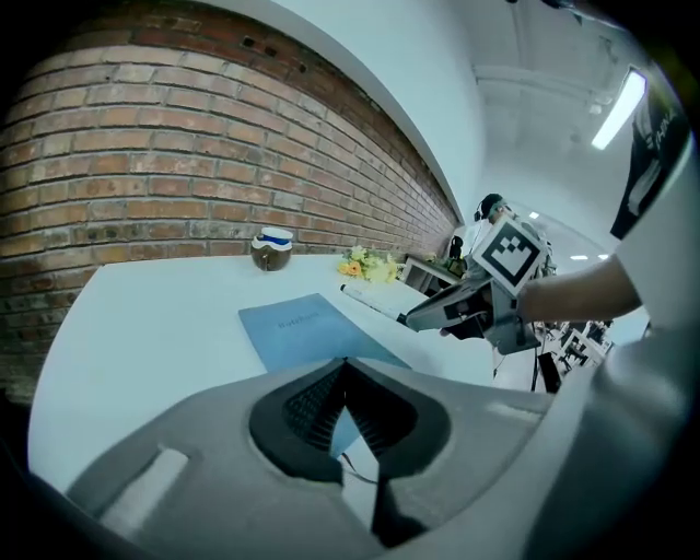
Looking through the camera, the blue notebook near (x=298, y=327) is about 23 cm away.
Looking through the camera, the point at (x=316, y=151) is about 51 cm away.
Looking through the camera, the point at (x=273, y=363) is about 16 cm away.
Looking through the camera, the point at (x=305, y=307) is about 27 cm away.
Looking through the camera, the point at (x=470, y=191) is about 184 cm away.
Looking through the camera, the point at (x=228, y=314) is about 21 cm away.
